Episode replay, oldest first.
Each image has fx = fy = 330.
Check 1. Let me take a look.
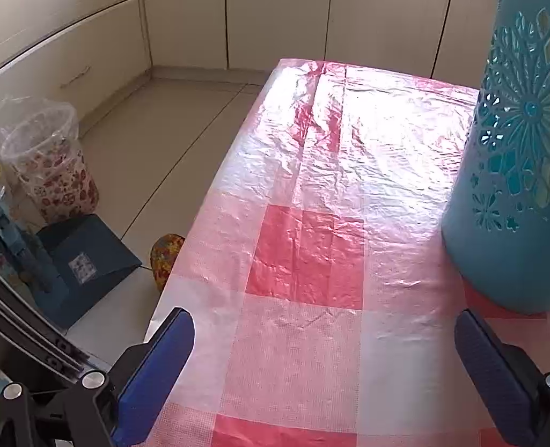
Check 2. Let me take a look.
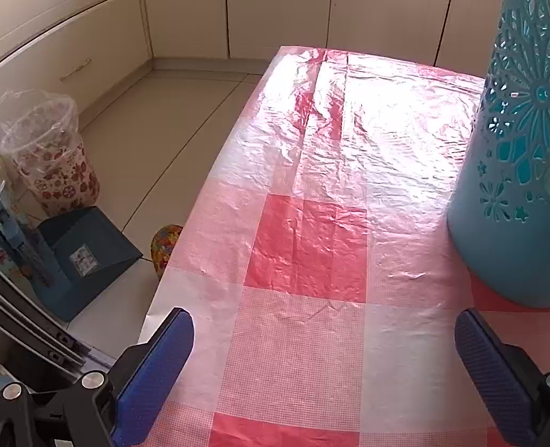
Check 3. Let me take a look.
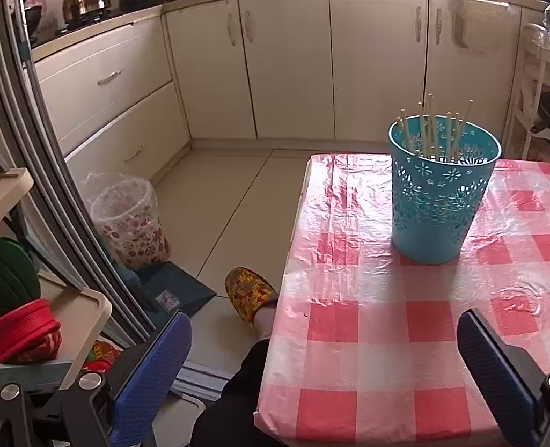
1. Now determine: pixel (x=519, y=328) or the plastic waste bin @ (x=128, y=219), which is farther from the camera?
the plastic waste bin @ (x=128, y=219)
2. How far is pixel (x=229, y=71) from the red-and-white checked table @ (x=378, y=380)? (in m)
~1.358 m
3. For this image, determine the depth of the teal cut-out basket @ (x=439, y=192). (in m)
~0.311 m
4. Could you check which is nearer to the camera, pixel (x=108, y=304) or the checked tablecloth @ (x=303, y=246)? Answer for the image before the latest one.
the checked tablecloth @ (x=303, y=246)
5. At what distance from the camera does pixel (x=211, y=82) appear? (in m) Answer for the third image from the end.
~1.219 m
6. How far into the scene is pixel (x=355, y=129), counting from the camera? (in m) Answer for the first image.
~0.235 m
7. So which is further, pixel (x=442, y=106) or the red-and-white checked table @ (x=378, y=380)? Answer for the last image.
pixel (x=442, y=106)
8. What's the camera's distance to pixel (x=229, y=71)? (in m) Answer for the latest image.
~1.330 m
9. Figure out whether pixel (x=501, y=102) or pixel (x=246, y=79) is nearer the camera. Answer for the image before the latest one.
pixel (x=501, y=102)
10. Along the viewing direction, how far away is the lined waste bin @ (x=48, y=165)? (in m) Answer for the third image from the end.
~0.604 m
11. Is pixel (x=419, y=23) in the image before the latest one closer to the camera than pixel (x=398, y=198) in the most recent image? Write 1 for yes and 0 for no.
0
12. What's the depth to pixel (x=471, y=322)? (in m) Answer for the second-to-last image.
~0.092 m
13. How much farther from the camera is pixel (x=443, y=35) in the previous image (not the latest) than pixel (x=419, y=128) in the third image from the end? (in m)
0.576 m
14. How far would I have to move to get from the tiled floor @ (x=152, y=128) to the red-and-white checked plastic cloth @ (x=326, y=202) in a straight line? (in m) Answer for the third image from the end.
~1.005 m
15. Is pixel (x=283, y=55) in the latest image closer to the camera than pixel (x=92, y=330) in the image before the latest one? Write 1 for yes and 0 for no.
0
